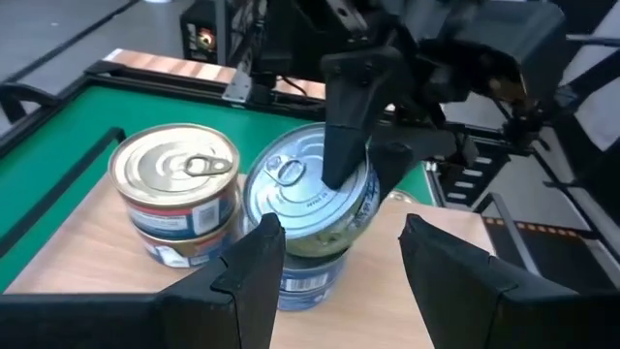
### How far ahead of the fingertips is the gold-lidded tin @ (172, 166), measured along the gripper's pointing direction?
The gripper's remaining advance to be level with the gold-lidded tin @ (172, 166) is 117mm.

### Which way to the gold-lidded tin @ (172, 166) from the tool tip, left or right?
To center on the gold-lidded tin @ (172, 166), the arm must translate left.

